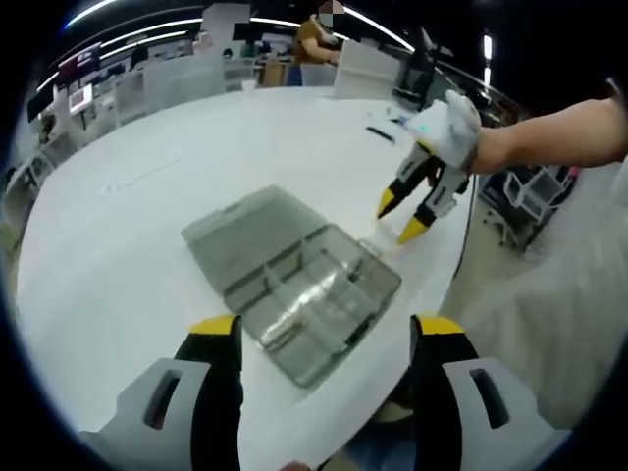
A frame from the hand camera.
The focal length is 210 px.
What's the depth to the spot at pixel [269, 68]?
Its depth is about 3.135 m.
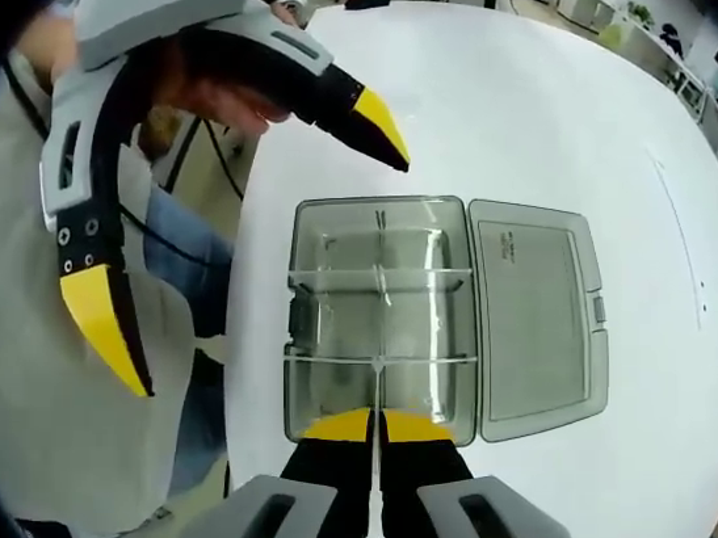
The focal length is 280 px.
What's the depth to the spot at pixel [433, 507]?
Its depth is about 0.042 m.
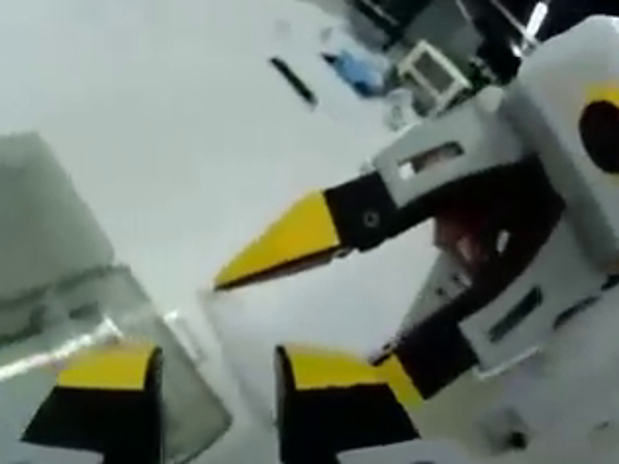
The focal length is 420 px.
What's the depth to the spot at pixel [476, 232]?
Its depth is about 0.171 m.
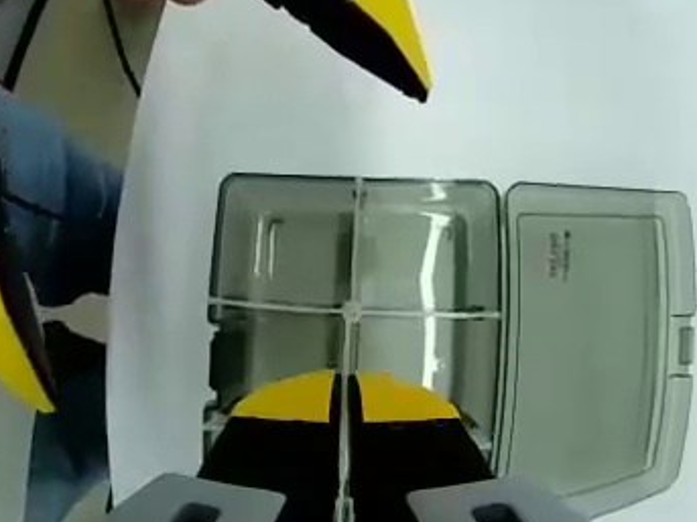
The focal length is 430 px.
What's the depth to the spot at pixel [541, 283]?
Its depth is about 0.186 m.
